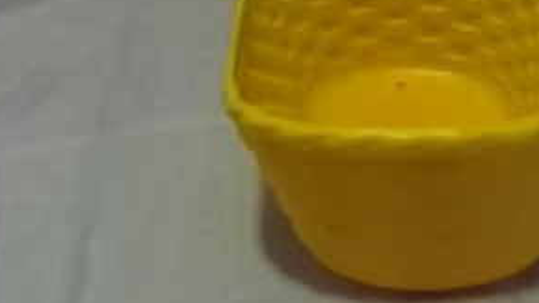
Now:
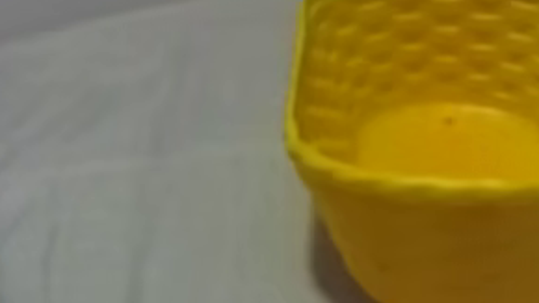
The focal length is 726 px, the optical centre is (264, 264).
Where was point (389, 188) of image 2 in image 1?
[334, 140]
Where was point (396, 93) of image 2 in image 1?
[345, 60]
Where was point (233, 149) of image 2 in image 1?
[178, 123]
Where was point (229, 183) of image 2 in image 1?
[174, 156]
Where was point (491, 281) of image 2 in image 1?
[449, 239]
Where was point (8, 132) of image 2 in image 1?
out of view
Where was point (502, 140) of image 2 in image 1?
[457, 103]
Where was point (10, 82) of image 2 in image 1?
out of view
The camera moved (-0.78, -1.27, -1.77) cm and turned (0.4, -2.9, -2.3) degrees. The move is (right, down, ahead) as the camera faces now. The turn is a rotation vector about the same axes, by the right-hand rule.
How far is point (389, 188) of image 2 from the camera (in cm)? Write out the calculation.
Match in image 1: (334, 140)
Lens distortion: small
With the camera's turn undone = (334, 140) rotated by (-0.4, 2.9, 2.3) degrees = (376, 148)
Shift in y = 148 − 188 = -40 px
Pixels from centre = 148 − 264 = -116 px
Depth = (focal length × move down − pixels from centre × move ahead) ÷ shift = (726 × (-1.27) − (-116) × (-1.77)) ÷ (-40) = (-922.02 − 205.32) ÷ (-40) = -1127.34 ÷ (-40) = 28.2 cm
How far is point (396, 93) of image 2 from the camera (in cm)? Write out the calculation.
Match in image 1: (345, 60)
Lens distortion: too large to triangulate
Estimated depth ≈ 47.1 cm
